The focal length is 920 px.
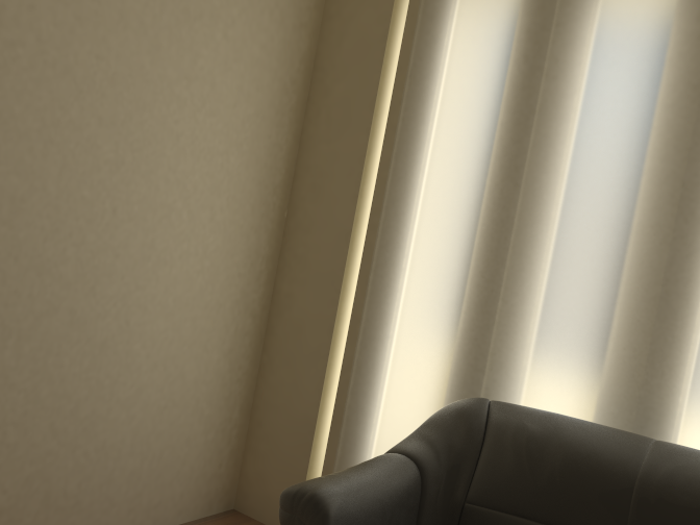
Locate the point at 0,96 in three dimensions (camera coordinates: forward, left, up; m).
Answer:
(2.72, 1.06, 0.50)

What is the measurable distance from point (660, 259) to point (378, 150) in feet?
4.12

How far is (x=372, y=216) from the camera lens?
3765 millimetres

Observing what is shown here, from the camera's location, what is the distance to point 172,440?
370 centimetres

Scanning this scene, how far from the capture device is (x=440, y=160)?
3579 millimetres

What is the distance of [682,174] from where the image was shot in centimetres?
309

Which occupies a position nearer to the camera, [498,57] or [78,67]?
[78,67]

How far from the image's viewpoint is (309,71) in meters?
3.93

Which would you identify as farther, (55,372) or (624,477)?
(55,372)

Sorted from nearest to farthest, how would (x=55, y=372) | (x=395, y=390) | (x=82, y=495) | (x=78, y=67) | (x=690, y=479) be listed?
(x=690, y=479)
(x=78, y=67)
(x=55, y=372)
(x=82, y=495)
(x=395, y=390)

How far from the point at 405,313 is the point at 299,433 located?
741 mm

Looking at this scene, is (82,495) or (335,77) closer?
(82,495)

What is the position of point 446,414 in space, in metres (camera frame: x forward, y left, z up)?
(3.24, -0.33, -0.52)

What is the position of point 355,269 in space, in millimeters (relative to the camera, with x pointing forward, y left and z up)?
(3900, -23, -27)

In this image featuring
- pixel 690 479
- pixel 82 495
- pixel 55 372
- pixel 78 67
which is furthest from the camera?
pixel 82 495

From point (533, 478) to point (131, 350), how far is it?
4.90 feet

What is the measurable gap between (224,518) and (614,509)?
1.84m

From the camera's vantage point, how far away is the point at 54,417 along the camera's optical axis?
316cm

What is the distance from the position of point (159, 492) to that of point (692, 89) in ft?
8.12

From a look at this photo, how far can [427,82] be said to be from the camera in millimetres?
3616

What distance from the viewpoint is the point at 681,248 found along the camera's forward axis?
3087mm

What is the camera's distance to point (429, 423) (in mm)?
3241

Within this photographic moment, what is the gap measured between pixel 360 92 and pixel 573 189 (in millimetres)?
1008
